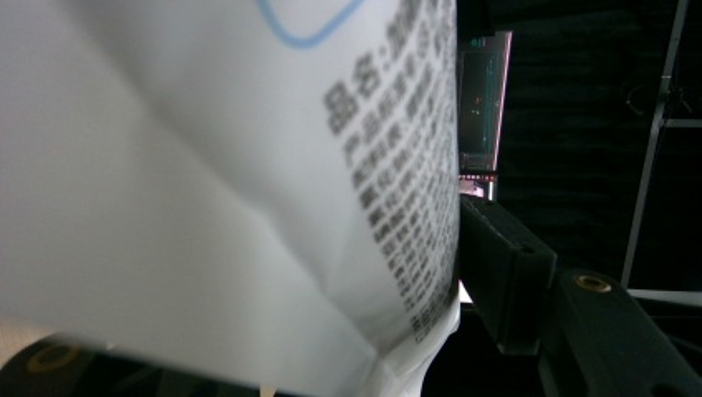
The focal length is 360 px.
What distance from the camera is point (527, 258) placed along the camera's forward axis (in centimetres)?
7.4

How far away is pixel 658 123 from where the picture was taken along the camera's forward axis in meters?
1.628

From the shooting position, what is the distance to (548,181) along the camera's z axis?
1.797 metres

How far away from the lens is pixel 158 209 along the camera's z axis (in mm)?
38

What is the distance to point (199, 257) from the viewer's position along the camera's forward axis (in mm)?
42

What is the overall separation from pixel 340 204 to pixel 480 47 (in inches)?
56.79

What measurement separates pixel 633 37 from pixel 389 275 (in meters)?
2.043

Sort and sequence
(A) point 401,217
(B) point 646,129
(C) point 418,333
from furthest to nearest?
1. (B) point 646,129
2. (C) point 418,333
3. (A) point 401,217

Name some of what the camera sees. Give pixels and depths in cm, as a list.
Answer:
- pouch [206,166]: 4.0 cm

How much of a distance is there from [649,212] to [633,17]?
0.922 metres

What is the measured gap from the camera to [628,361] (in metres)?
0.053

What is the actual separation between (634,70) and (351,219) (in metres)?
2.060

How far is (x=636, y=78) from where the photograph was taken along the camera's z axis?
1592 mm

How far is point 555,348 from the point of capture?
0.071 m

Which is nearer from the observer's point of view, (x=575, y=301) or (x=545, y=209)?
(x=575, y=301)

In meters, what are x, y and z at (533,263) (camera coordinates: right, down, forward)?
(0.038, 0.014, 0.074)

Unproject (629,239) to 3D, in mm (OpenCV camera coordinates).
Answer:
(1436, 211, 1834)

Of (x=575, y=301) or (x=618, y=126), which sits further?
(x=618, y=126)
